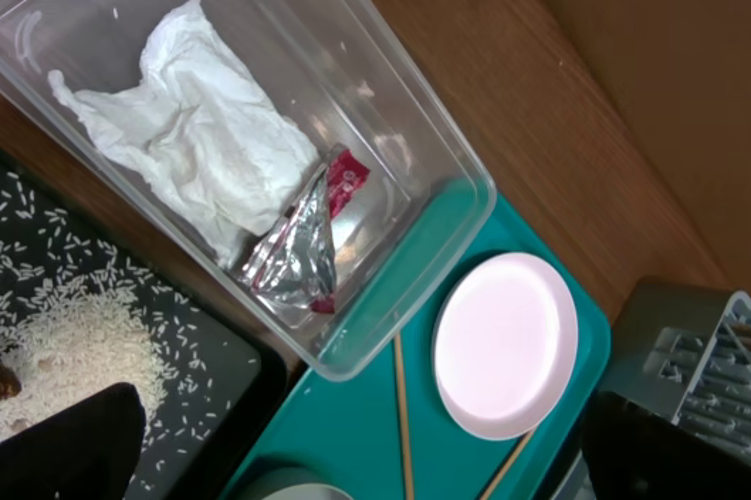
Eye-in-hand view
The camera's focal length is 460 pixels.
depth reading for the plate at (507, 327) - 47.6 centimeters
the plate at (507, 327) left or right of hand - right
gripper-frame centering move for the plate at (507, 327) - right: 14.7 centimeters, down: 21.3 centimeters
